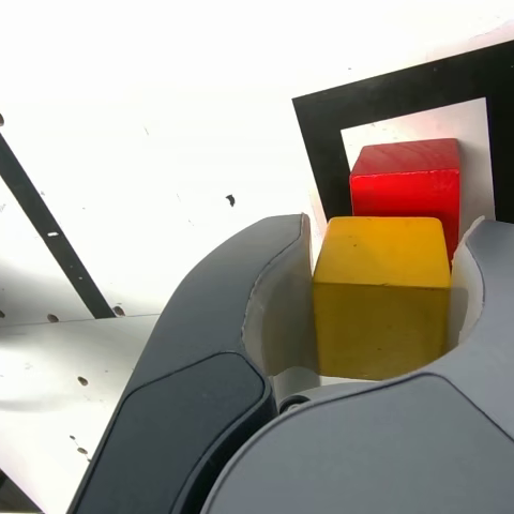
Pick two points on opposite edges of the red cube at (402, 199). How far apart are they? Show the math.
True span ~ 4.0 cm
Edge pixels: (351, 199), (460, 199)
Span in pixels = 460 - 351 = 109 px
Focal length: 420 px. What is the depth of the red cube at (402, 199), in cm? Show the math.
Distance from the camera = focal length * true span / span in pixels = 420 * 4.0 / 109 = 15.4 cm
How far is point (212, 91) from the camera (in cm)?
19.3
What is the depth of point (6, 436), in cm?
43.7
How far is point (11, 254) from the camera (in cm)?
28.5
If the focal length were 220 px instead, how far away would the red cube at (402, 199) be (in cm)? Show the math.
Distance from the camera = focal length * true span / span in pixels = 220 * 4.0 / 109 = 8.1 cm
